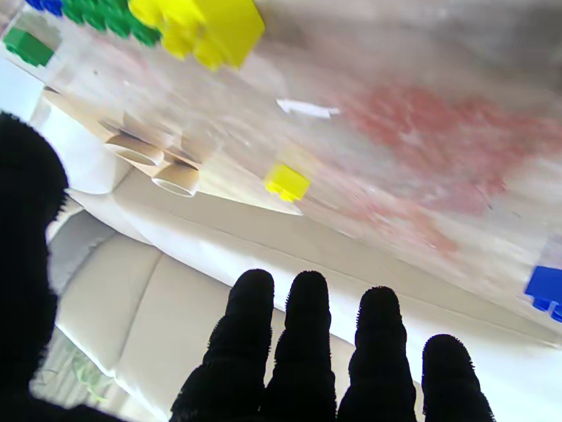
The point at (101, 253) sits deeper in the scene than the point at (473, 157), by 0.540 meters.
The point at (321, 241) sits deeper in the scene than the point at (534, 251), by 0.311 meters.
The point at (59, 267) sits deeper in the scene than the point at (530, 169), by 0.570 meters.
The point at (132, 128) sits 0.571 meters from the camera.
